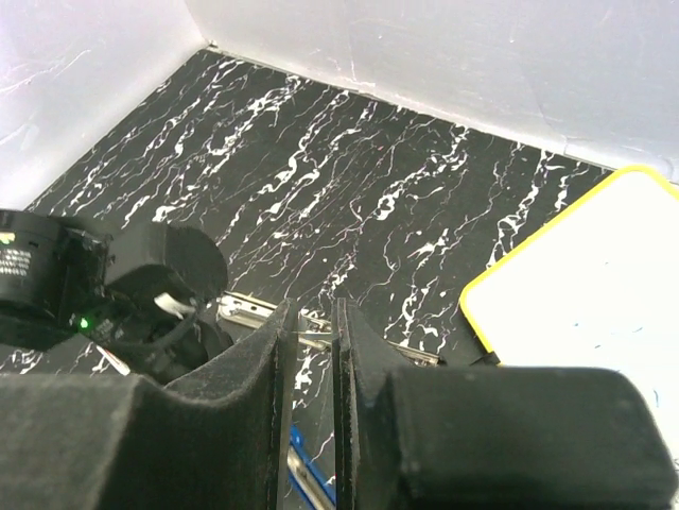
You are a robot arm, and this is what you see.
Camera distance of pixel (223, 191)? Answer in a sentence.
Its depth is about 64.4 centimetres.
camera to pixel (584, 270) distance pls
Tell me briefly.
Maybe 37.4 centimetres.
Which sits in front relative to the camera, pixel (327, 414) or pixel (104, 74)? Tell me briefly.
Pixel (327, 414), I think.
